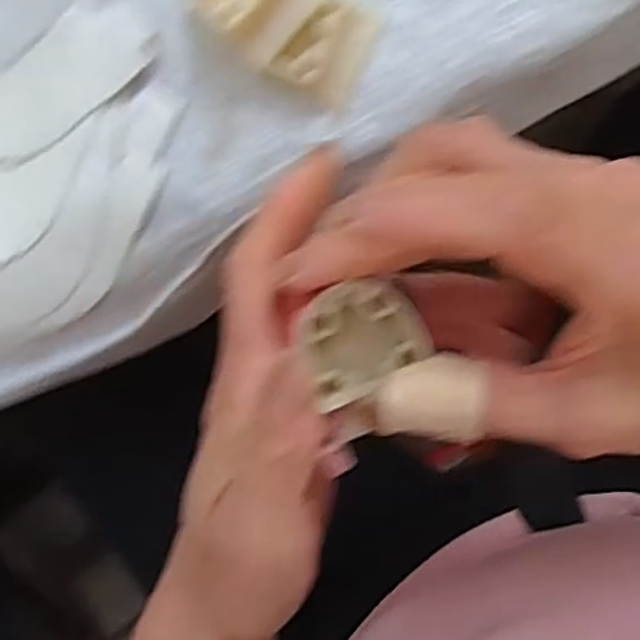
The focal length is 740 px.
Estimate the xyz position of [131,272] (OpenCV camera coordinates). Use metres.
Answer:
(-0.071, -0.019, 0.292)

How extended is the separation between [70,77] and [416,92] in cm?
12.6

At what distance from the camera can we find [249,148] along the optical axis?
279mm

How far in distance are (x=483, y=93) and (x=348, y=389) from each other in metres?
0.14

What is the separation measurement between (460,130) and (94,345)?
188mm

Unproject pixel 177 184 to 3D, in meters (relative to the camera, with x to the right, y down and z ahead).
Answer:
(-0.053, -0.051, 0.284)

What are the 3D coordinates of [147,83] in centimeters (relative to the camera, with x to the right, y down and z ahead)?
(-6.3, -8.8, 27.7)

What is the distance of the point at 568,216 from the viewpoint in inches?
5.63

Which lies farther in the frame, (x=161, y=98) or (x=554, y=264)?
(x=161, y=98)

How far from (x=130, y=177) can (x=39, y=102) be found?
0.04 m

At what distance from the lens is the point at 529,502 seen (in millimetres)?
359

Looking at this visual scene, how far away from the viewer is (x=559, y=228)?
0.470ft

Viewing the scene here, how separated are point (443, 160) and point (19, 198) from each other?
6.94 inches

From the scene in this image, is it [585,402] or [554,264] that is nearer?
[554,264]

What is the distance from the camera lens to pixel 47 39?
276 mm

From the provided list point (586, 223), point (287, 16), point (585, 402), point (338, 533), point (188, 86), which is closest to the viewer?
point (586, 223)

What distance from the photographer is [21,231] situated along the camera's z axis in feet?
0.94

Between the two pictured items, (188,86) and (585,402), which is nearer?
(585,402)

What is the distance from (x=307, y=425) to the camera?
0.18 meters

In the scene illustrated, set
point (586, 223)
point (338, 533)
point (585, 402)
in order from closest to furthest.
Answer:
point (586, 223)
point (585, 402)
point (338, 533)

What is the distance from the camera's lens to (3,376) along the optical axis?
0.31m

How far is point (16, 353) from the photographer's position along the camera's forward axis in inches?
12.07

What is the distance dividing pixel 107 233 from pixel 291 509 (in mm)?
144
